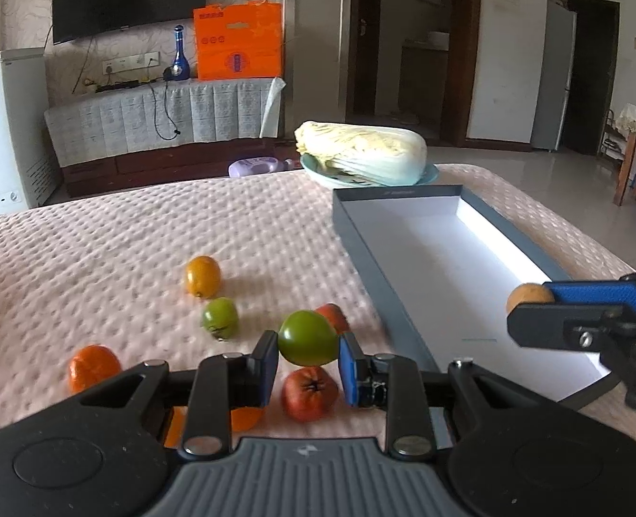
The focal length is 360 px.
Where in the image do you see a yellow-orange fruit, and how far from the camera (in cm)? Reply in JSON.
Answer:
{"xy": [201, 275], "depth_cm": 28.2}

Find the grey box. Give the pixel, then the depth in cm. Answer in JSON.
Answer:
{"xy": [372, 263], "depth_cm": 27.8}

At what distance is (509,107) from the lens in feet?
8.08

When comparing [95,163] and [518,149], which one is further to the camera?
[518,149]

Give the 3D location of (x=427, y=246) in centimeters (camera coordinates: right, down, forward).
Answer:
(11.8, -1.3, 36.9)

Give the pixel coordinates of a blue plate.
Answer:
(318, 172)

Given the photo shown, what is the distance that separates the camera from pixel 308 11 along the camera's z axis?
1.72 meters

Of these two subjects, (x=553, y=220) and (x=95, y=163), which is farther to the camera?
(x=95, y=163)

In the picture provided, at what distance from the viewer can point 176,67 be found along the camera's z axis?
1593 millimetres

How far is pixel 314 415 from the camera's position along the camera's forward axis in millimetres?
184

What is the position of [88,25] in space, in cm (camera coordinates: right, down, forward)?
(-126.8, -130.4, 134.2)

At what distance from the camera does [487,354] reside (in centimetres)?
24.3

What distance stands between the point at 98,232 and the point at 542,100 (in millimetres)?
3453

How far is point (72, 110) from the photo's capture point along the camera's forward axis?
1.31 metres

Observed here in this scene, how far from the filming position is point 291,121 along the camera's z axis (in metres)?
2.08

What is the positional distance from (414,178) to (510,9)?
2699mm

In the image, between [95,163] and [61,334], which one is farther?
[95,163]

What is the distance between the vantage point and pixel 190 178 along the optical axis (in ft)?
5.57

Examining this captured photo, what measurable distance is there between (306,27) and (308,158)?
1.75m

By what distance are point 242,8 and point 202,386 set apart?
1.70 m

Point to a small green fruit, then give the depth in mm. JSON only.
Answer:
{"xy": [220, 318], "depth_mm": 247}
